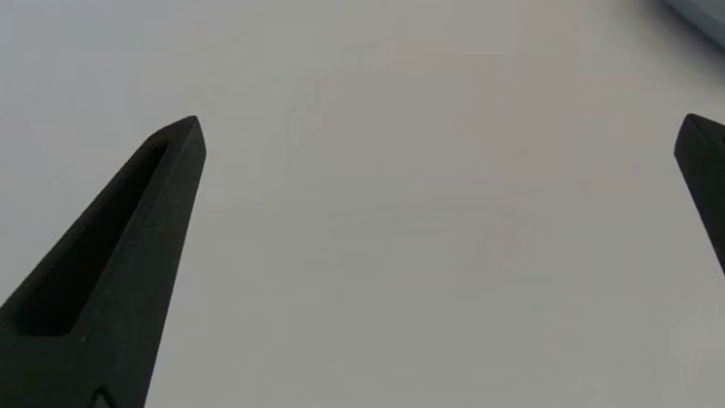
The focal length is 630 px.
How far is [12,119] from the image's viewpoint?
310mm

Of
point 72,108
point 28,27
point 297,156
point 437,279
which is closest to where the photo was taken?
point 437,279

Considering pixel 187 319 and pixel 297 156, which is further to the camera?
pixel 297 156

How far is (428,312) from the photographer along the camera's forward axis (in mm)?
206

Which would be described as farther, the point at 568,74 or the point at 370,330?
the point at 568,74

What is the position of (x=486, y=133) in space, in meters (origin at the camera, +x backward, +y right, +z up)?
(-0.262, 0.053, 0.030)

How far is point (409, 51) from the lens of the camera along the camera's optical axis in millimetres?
312

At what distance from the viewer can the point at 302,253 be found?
23.0 centimetres

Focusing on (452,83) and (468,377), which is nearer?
(468,377)

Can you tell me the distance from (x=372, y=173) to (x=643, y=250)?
0.106m

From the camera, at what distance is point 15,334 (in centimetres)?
7.5

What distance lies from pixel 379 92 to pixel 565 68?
0.291ft

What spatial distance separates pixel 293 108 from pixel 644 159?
0.505 ft

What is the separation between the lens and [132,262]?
0.087 m

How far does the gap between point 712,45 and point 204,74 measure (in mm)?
251

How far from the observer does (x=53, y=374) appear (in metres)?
0.070

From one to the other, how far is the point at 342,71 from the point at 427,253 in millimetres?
122

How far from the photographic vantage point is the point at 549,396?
0.181 meters

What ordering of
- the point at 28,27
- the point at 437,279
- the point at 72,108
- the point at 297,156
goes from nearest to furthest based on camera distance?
the point at 437,279, the point at 297,156, the point at 72,108, the point at 28,27

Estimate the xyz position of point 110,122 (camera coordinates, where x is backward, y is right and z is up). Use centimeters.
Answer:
(-29.9, -11.8, 3.8)

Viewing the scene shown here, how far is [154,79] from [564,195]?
21.0 cm

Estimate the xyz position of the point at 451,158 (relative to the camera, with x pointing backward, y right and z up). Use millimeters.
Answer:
(-254, 37, 19)

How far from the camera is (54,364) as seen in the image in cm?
7.1
